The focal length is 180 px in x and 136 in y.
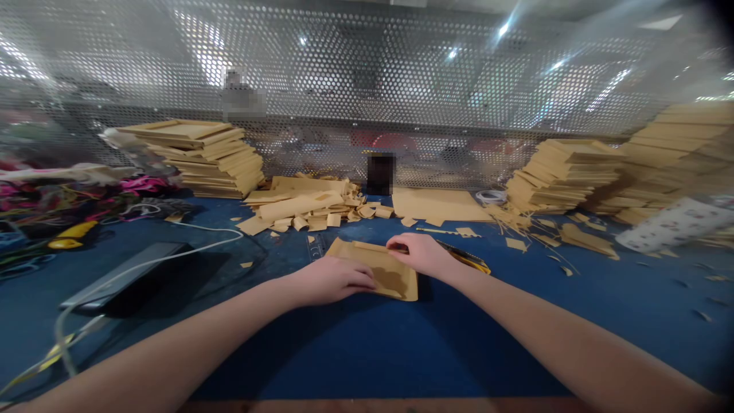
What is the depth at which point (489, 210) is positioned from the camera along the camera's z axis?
54.4 centimetres

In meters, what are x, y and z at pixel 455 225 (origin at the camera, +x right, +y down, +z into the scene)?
(0.217, 0.067, 0.470)

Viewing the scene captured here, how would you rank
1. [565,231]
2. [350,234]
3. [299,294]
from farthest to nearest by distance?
[565,231], [350,234], [299,294]

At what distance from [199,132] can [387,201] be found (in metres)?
0.49

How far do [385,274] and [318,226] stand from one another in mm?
210

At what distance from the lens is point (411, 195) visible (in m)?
0.57

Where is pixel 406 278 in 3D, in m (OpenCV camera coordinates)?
(0.061, 0.175, 0.325)

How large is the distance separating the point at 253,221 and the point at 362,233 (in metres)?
0.27

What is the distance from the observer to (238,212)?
18.32 inches

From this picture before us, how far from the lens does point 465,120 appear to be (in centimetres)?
45.6

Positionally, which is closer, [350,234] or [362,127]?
[350,234]

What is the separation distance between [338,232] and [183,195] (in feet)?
1.61

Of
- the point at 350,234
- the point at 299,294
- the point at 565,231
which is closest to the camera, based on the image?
the point at 299,294

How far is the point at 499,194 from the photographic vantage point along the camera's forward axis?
0.62 metres

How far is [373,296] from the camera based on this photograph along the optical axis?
29.0 centimetres

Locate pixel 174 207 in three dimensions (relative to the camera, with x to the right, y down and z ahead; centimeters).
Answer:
(-48.4, 0.6, 43.3)

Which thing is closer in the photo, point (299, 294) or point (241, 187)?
point (299, 294)

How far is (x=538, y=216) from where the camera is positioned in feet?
1.74

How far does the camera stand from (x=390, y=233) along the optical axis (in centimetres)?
42.8

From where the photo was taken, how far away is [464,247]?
0.41 m

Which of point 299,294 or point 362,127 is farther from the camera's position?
point 362,127

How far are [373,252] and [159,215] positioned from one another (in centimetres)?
51.4

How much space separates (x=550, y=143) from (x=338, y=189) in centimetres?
58.6
